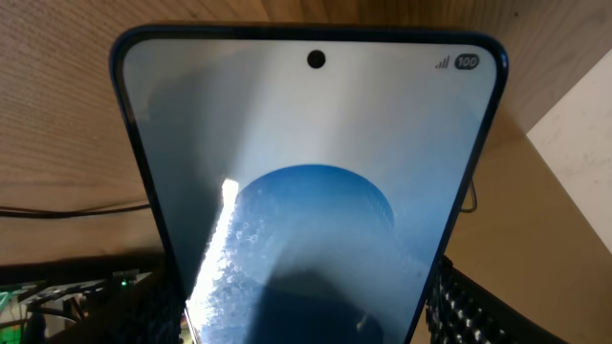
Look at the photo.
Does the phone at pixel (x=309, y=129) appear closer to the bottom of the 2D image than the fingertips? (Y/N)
N
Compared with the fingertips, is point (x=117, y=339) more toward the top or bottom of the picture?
bottom
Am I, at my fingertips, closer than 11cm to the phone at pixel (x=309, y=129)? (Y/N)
Y
